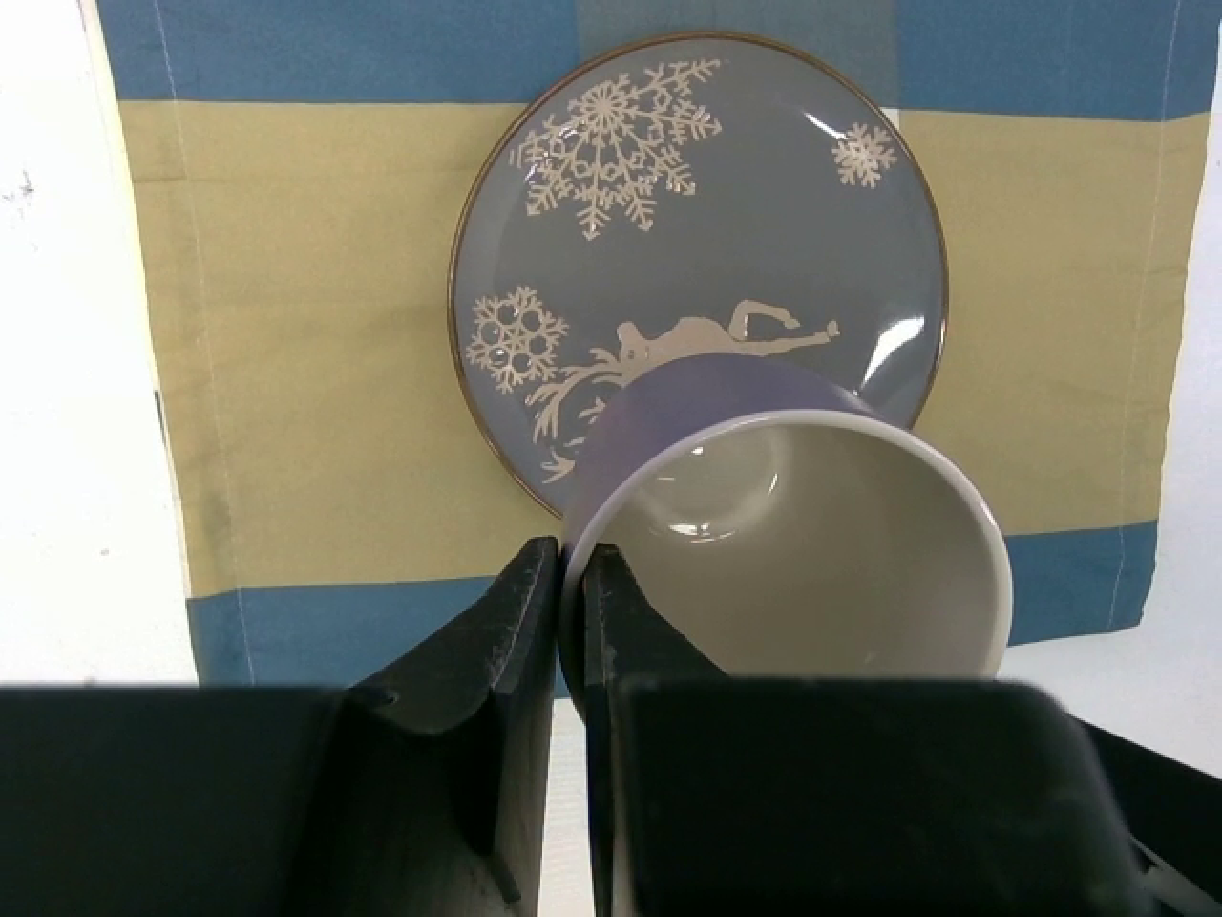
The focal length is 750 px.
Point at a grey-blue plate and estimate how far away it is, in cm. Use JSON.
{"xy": [764, 230], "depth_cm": 31.7}
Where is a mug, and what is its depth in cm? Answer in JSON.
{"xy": [802, 537], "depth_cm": 19.9}
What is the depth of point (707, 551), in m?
0.212
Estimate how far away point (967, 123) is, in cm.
32.5
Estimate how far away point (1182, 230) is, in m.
0.352
